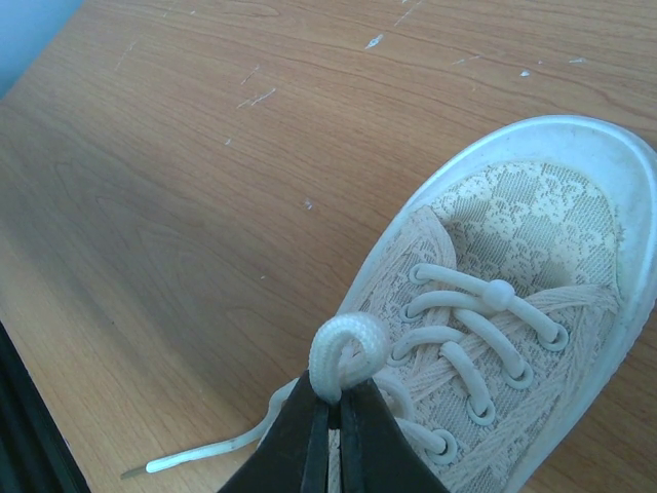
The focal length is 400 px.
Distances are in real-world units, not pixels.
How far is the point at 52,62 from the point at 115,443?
440mm

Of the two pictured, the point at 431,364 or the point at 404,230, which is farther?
the point at 404,230

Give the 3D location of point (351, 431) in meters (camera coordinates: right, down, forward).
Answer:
(0.004, 0.031, 0.067)

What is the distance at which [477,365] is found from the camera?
12.0 cm

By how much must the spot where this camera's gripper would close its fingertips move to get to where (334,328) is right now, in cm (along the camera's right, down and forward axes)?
(0.0, -1.8, -1.9)

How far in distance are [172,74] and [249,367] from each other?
0.883ft

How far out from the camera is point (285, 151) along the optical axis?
0.858 ft

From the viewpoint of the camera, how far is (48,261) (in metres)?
0.317

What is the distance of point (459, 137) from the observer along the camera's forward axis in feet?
0.706

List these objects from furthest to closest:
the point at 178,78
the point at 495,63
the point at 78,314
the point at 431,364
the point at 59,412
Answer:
1. the point at 178,78
2. the point at 78,314
3. the point at 59,412
4. the point at 495,63
5. the point at 431,364

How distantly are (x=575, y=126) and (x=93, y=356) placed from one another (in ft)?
0.961

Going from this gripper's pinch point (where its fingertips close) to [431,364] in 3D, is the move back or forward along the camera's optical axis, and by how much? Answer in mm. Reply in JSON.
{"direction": "forward", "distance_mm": 31}

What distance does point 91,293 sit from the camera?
0.284 m

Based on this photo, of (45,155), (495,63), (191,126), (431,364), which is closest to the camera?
(431,364)

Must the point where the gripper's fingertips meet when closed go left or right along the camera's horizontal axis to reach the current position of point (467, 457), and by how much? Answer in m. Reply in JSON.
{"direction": "right", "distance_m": 0.039}

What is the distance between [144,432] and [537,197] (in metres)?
0.232

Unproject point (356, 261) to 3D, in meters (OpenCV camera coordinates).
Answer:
(0.015, 0.008, 0.212)

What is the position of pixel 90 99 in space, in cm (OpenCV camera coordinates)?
(-23.2, -14.3, 38.8)

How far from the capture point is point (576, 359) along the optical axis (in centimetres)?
11.8

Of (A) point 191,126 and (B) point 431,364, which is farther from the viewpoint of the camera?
(A) point 191,126

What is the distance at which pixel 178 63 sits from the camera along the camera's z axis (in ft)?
1.152

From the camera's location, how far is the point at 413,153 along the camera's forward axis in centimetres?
22.3

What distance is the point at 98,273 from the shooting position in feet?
0.950

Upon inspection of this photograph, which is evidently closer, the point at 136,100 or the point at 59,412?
the point at 59,412

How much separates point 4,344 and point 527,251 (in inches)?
14.35

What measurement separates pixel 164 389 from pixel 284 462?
20.4 centimetres

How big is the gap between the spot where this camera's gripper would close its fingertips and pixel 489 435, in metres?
0.054
